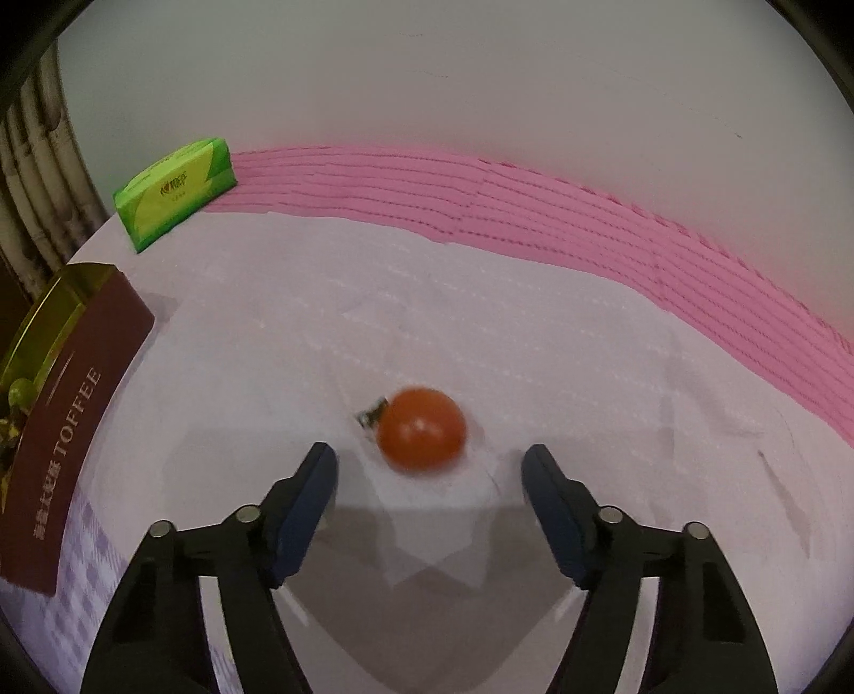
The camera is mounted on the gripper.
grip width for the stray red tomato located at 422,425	3.0 cm
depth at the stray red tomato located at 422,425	10.5 cm
